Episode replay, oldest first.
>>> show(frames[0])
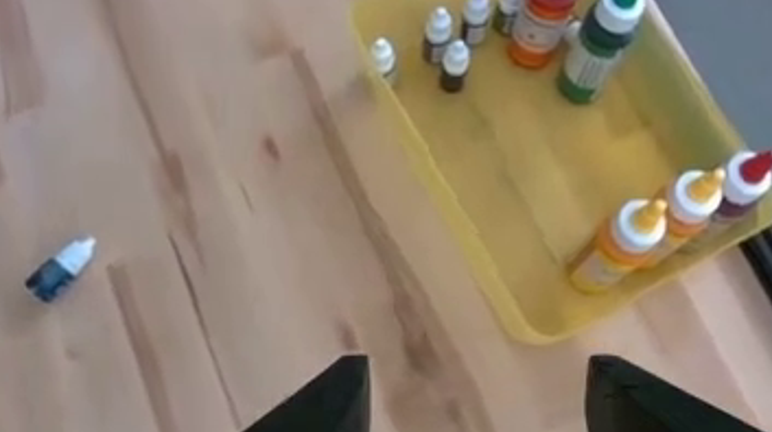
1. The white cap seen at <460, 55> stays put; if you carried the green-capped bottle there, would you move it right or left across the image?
left
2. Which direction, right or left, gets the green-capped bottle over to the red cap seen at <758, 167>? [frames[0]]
right
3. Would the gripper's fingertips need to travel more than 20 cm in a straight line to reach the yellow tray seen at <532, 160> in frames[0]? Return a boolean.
True
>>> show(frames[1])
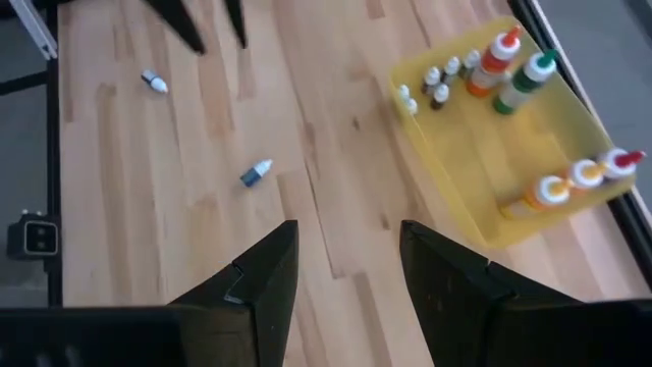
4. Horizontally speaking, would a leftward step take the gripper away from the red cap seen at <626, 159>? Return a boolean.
True
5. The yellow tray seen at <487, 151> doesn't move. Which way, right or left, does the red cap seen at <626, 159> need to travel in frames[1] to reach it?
left
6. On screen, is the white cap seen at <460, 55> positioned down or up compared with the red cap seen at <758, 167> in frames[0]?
up
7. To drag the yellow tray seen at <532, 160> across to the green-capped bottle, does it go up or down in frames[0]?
up
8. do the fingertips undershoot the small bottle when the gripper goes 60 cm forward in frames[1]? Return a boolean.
False
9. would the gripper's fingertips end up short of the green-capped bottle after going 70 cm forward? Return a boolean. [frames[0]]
False
